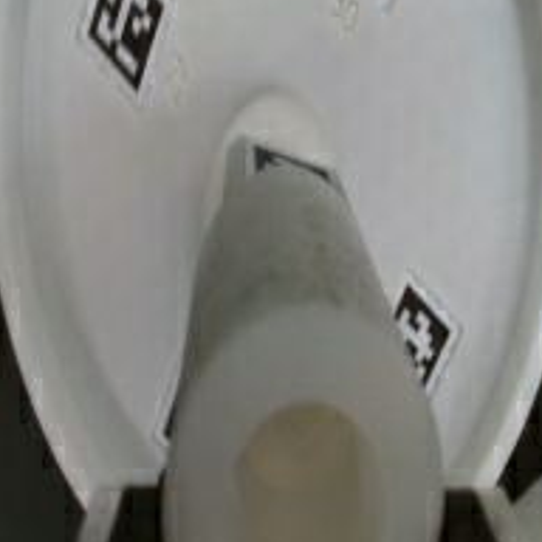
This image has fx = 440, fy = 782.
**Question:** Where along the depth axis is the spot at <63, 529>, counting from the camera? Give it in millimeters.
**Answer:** The camera is 197 millimeters from the spot at <63, 529>.

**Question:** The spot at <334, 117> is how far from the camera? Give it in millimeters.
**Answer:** Depth: 163 millimeters.

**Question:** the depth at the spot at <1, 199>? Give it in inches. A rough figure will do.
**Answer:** That's 6 inches.

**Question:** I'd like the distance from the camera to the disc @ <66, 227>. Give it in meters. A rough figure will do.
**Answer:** It's roughly 0.17 meters from the lens.

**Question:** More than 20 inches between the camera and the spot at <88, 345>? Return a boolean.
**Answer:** False

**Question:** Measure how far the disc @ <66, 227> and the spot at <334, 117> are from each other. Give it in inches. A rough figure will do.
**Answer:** Estimated: 4 inches.

